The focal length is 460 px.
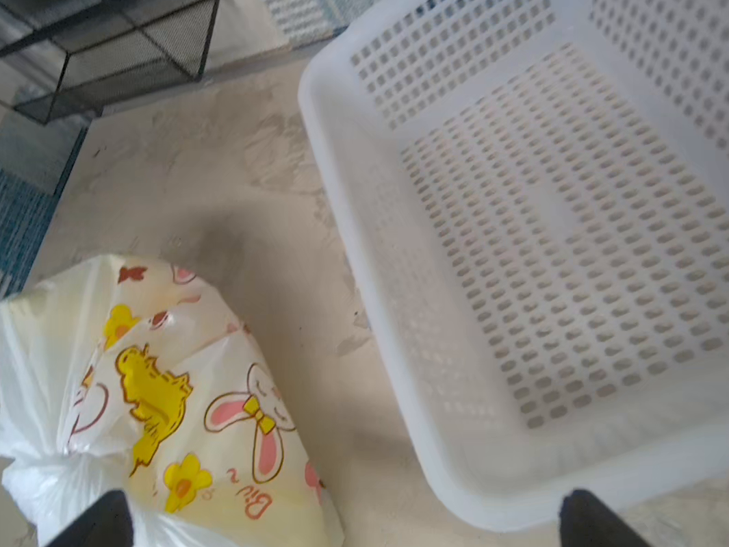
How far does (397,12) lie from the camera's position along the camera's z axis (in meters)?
0.385

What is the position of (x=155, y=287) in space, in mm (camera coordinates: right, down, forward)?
(-156, 9, 336)

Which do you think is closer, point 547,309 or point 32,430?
point 32,430

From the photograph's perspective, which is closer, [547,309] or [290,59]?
[547,309]

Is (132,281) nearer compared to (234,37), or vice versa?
(132,281)

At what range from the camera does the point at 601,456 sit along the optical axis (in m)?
0.221

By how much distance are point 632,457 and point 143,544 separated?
0.769ft

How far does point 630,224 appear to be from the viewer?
1.132ft

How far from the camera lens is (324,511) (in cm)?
32.7

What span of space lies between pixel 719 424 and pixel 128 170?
28.30 inches

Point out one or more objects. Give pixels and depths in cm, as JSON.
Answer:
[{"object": "knot", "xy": [53, 471], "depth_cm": 24.3}]

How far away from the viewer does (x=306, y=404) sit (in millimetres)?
405

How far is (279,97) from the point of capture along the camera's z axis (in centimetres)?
58.0

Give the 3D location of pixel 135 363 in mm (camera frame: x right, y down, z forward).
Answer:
(-146, 53, 288)

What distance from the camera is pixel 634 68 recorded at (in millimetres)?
367

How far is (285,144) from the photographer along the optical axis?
0.542 m

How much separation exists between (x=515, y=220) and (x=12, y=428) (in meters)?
0.373

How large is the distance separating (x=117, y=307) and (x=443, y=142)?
31.1 centimetres
